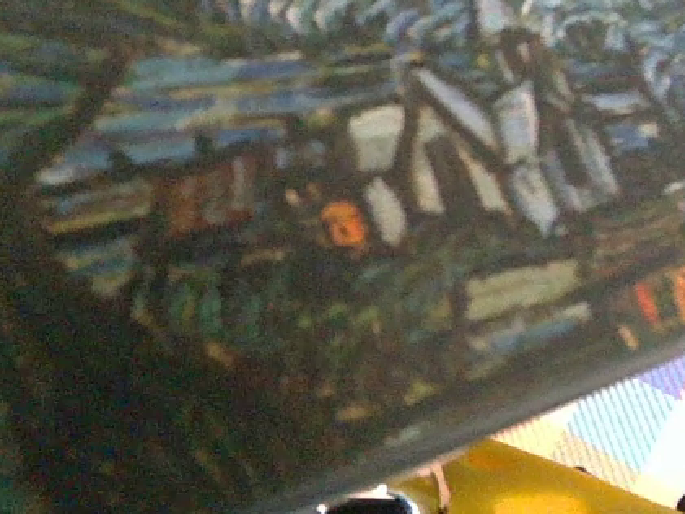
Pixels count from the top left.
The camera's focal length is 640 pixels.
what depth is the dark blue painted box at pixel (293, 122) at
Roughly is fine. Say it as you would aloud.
Five centimetres.

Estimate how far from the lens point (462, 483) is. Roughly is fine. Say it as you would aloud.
Seven centimetres.

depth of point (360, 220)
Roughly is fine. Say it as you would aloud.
Five centimetres.

